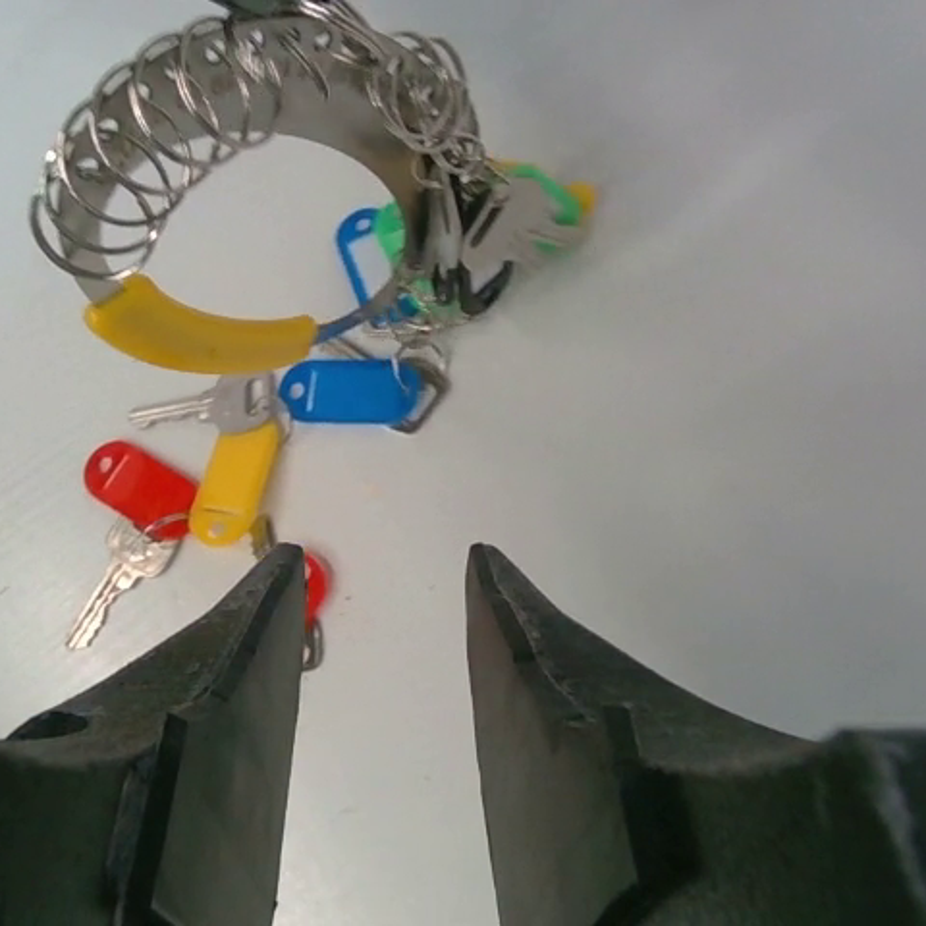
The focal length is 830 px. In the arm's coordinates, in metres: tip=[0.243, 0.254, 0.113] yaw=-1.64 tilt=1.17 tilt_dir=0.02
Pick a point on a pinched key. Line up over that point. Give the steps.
Pinched key: at (234, 404)
Spot straight below the gripper: (461, 613)
Offset right in the image ≈ -0.075 m
Offset up in the image ≈ 0.072 m
Image right, in the arm's axes = (cos(yaw), sin(yaw)) = (cos(-1.64), sin(-1.64)) = (-0.069, -0.998)
Image up, in the arm's axes = (-sin(yaw), cos(yaw)) = (0.998, -0.069)
Move = offset right * image right + offset up * image up = -0.075 * (-0.069, -0.998) + 0.072 * (0.998, -0.069) = (0.077, 0.070) m
New position = tip + move = (0.243, 0.254) + (0.077, 0.070) = (0.320, 0.324) m
Length of the move = sqrt(0.077^2 + 0.070^2) = 0.104 m
Lined up already (within 0.02 m)? 0.104 >= 0.02, so no
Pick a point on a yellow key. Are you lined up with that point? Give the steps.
Yellow key: at (234, 481)
Spot straight below the gripper: (461, 613)
Offset right in the image ≈ -0.072 m
Offset up in the image ≈ 0.043 m
Image right, in the arm's axes = (cos(yaw), sin(yaw)) = (cos(-1.64), sin(-1.64)) = (-0.069, -0.998)
Image up, in the arm's axes = (-sin(yaw), cos(yaw)) = (0.998, -0.069)
Move = offset right * image right + offset up * image up = -0.072 * (-0.069, -0.998) + 0.043 * (0.998, -0.069) = (0.048, 0.069) m
New position = tip + move = (0.243, 0.254) + (0.048, 0.069) = (0.291, 0.323) m
Length of the move = sqrt(0.048^2 + 0.069^2) = 0.084 m
Lined up (within 0.02 m)? 0.084 >= 0.02, so no
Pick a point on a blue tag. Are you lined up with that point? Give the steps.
Blue tag: at (332, 390)
Spot straight below the gripper: (461, 613)
Offset right in the image ≈ -0.039 m
Offset up in the image ≈ 0.072 m
Image right, in the arm's axes = (cos(yaw), sin(yaw)) = (cos(-1.64), sin(-1.64)) = (-0.069, -0.998)
Image up, in the arm's axes = (-sin(yaw), cos(yaw)) = (0.998, -0.069)
Move = offset right * image right + offset up * image up = -0.039 * (-0.069, -0.998) + 0.072 * (0.998, -0.069) = (0.075, 0.034) m
New position = tip + move = (0.243, 0.254) + (0.075, 0.034) = (0.318, 0.288) m
Length of the move = sqrt(0.075^2 + 0.034^2) = 0.082 m
Lined up (within 0.02 m)? 0.082 >= 0.02, so no
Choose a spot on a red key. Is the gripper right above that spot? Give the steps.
Red key: at (132, 481)
Spot straight below the gripper: (461, 613)
Offset right in the image ≈ -0.110 m
Offset up in the image ≈ 0.045 m
Image right, in the arm's axes = (cos(yaw), sin(yaw)) = (cos(-1.64), sin(-1.64)) = (-0.069, -0.998)
Image up, in the arm's axes = (-sin(yaw), cos(yaw)) = (0.998, -0.069)
Move = offset right * image right + offset up * image up = -0.110 * (-0.069, -0.998) + 0.045 * (0.998, -0.069) = (0.052, 0.107) m
New position = tip + move = (0.243, 0.254) + (0.052, 0.107) = (0.295, 0.361) m
Length of the move = sqrt(0.052^2 + 0.107^2) = 0.119 m
Lined up (within 0.02 m)? 0.119 >= 0.02, so no
